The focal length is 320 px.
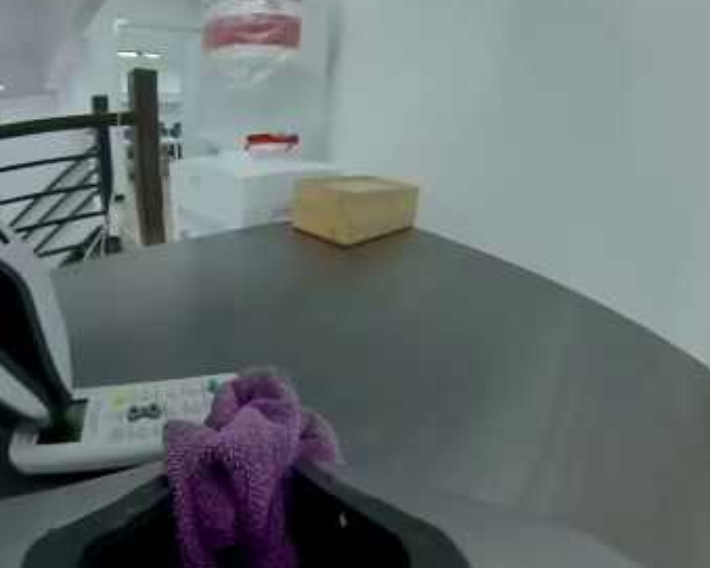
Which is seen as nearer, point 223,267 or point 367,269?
point 223,267

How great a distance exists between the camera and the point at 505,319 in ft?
1.204

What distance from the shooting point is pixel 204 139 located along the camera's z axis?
58.7cm

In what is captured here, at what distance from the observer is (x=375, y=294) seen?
35.9cm

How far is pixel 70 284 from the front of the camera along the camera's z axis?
0.833 feet

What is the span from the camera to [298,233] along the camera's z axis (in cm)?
51.0

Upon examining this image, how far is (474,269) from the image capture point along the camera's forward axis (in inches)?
19.83

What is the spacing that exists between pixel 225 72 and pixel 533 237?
61.4cm

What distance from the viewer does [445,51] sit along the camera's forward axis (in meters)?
0.536

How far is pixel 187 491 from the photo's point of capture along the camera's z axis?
69 mm

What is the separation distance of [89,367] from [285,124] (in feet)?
1.856

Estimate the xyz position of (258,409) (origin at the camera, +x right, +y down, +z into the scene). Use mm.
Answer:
(-33, 46, 105)

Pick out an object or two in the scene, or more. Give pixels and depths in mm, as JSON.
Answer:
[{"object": "purple cloth", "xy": [246, 424], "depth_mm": 92}]

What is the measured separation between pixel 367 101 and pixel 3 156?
246.3cm

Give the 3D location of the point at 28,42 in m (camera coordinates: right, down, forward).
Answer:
(-3.822, -3.367, 2.083)

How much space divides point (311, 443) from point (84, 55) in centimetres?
453.3

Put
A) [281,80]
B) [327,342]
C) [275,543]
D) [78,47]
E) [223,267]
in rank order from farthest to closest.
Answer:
[78,47], [281,80], [223,267], [327,342], [275,543]

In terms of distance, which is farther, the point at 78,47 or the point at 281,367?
the point at 78,47
